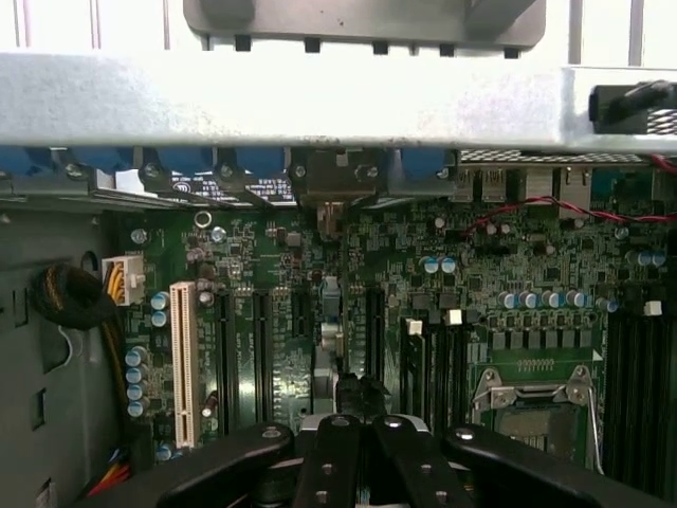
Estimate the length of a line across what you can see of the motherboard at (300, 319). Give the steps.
Physical size ~ 27.3 cm
Opposite edges: (125, 316), (608, 326)
Apparent size = sqrt((608 - 125)**2 + (326 - 316)**2) = 483 px
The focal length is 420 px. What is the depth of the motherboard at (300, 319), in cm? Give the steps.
Depth = focal length * physical size / apparent size = 420 * 27.3 / 483 = 23.7 cm
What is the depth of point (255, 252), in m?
0.23
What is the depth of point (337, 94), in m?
0.07
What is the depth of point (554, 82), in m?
0.08
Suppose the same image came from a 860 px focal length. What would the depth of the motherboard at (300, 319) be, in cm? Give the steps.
Depth = focal length * physical size / apparent size = 860 * 27.3 / 483 = 48.6 cm
